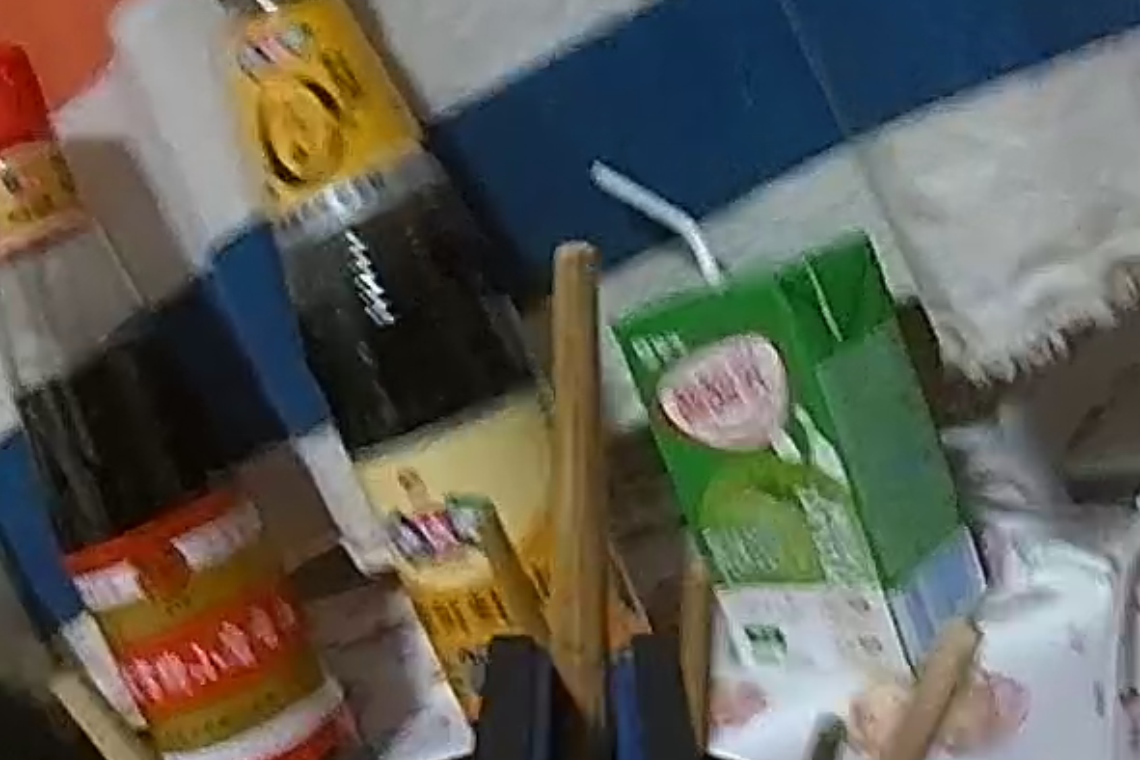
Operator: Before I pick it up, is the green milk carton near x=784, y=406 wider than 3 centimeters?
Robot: Yes.
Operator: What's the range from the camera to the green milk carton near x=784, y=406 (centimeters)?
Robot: 28.1 centimeters.
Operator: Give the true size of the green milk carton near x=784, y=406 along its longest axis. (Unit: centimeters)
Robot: 10.4 centimeters.
